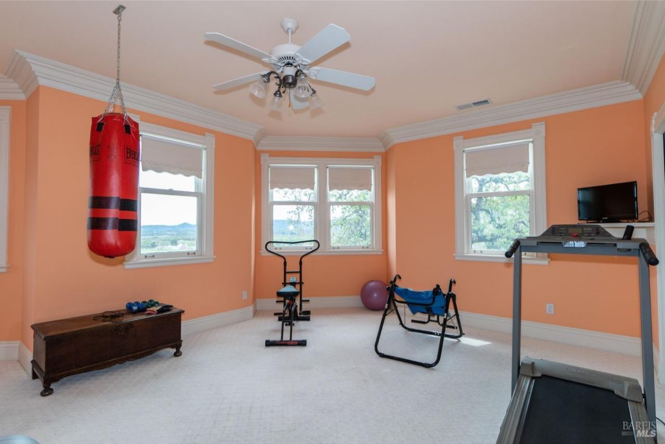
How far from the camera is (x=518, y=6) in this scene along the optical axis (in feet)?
7.40

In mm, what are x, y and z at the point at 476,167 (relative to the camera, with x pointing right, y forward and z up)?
(1874, 4301, 708)

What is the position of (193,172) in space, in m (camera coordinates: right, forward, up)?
(-1.73, 4.10, 0.61)

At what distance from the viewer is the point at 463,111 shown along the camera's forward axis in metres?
4.15

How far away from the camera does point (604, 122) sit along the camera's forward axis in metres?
3.46

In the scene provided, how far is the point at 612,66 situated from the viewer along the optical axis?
9.93 ft

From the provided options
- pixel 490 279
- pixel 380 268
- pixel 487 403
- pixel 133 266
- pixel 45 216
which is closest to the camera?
pixel 487 403

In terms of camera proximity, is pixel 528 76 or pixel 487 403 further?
pixel 528 76

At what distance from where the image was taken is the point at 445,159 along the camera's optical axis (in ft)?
14.8

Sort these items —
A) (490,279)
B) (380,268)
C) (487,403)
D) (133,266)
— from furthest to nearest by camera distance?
(380,268) > (490,279) > (133,266) > (487,403)

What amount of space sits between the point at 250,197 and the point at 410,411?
11.1 feet

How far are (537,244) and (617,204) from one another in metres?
1.61

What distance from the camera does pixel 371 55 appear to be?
2.86 m

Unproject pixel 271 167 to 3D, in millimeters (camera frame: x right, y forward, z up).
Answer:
(-978, 5273, 877)

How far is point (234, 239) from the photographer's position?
451 centimetres

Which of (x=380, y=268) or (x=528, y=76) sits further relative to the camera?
(x=380, y=268)

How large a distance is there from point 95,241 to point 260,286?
320 centimetres

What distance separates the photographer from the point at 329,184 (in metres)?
5.36

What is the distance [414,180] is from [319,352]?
8.95ft

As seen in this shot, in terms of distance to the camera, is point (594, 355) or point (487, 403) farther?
point (594, 355)

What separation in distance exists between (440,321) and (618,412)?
2.47 m

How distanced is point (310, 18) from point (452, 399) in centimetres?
300

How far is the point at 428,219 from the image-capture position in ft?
15.3
